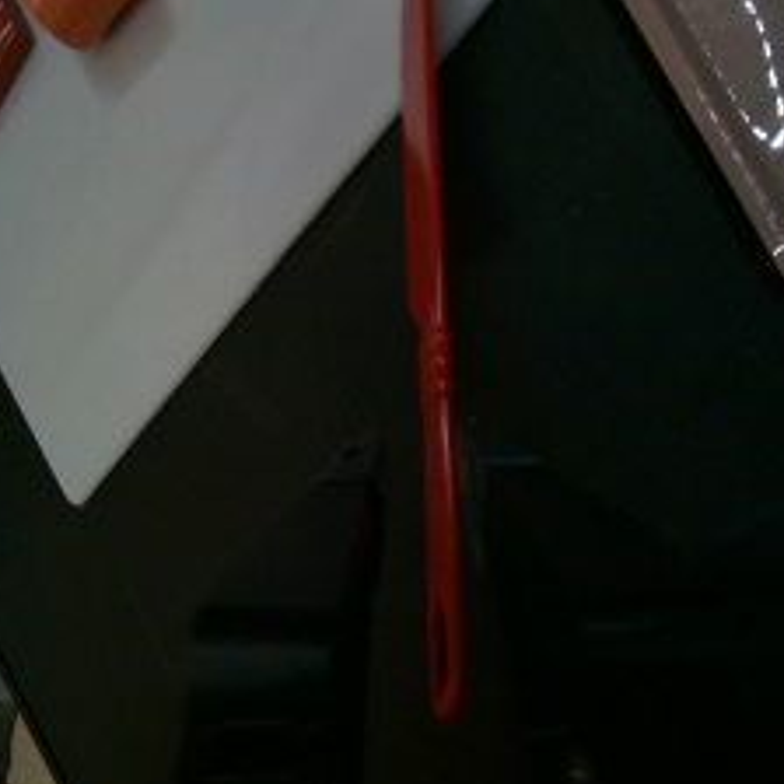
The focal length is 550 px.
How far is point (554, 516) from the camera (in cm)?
9.2
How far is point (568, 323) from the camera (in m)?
0.188
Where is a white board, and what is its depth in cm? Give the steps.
Position in the image: (208, 222)
Edges: (31, 55), (279, 255)
Apparent size = √((279 − 31)² + (255 − 55)²) = 319 px
True size ≈ 14.2 cm
Depth = focal length × true size ÷ apparent size = 550 × 14.2 ÷ 319 = 24.5 cm
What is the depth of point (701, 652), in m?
0.072
